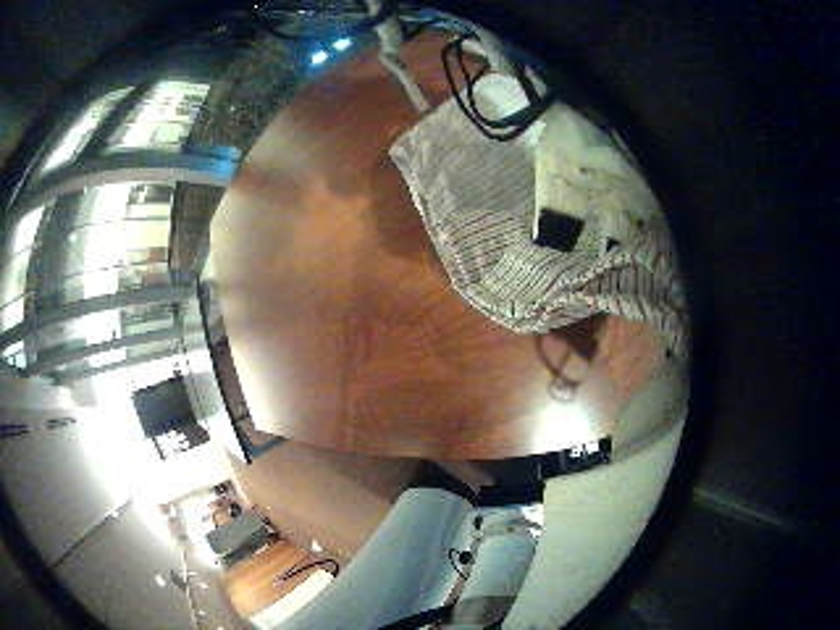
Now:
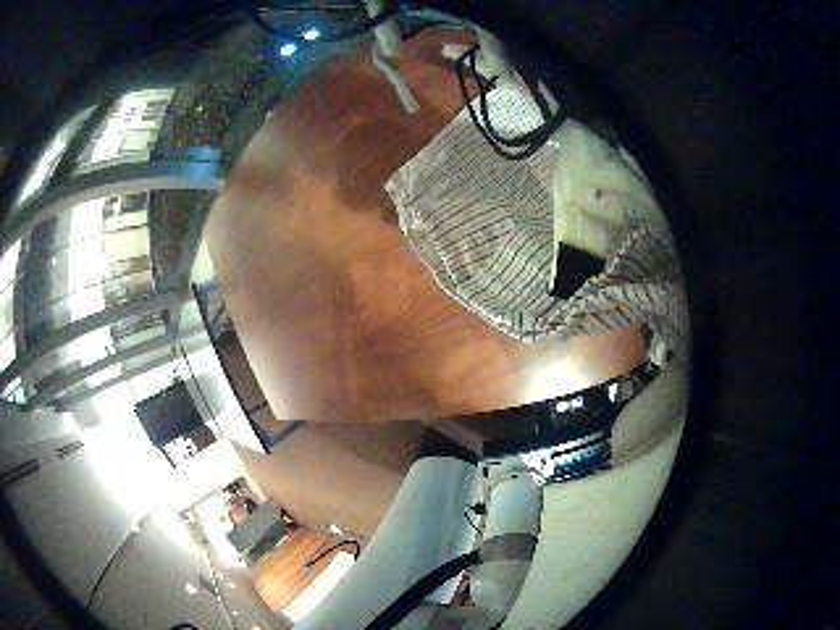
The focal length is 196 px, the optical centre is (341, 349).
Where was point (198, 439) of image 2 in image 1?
[191, 436]
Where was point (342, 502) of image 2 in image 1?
[326, 521]
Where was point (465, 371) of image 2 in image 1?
[469, 406]
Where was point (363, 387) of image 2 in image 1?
[345, 410]
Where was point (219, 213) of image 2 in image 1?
[224, 210]
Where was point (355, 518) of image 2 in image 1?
[338, 538]
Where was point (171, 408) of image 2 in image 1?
[168, 401]
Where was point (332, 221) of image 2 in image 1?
[327, 217]
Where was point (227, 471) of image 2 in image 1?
[216, 472]
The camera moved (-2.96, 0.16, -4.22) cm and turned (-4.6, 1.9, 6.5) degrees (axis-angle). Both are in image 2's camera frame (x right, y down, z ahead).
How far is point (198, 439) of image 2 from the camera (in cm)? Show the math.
Match in image 1: (191, 436)
Lens distortion: too large to triangulate
Depth: about 479.1 cm
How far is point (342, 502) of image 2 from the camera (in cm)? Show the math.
Match in image 1: (326, 521)
Lens distortion: too large to triangulate
Depth: about 213.3 cm
